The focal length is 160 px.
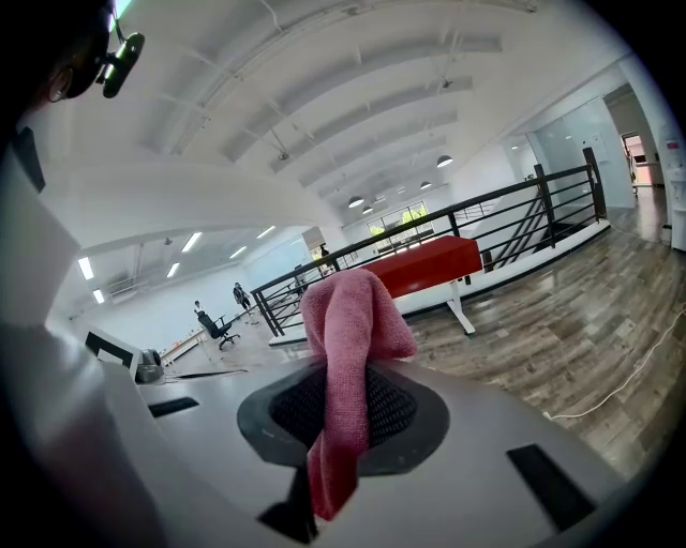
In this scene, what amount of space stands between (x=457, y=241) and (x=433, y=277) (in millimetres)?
362

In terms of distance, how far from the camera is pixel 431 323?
4.894 ft

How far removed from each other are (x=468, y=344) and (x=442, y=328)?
0.331 m

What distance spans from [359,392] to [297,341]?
253.1 cm

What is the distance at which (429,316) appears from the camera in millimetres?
1625

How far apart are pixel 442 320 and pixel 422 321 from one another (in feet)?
0.663

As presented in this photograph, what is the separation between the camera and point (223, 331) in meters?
3.539

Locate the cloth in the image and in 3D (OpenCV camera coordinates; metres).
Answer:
(346, 352), at (0.000, 0.047, 0.093)

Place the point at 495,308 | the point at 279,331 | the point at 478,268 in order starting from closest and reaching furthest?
the point at 478,268
the point at 495,308
the point at 279,331

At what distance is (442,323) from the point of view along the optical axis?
55.49 inches

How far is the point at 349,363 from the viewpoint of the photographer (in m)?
0.090

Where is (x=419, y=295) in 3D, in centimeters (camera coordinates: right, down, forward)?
(93.3, 26.8, 196.5)

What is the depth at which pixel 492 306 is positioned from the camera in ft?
4.067

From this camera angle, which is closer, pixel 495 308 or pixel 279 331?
pixel 495 308

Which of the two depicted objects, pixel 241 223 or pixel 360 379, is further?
pixel 241 223

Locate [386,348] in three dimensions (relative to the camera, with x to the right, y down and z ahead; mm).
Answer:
(28, 51, 106)

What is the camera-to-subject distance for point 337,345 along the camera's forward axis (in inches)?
3.76

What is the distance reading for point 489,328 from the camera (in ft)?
3.442
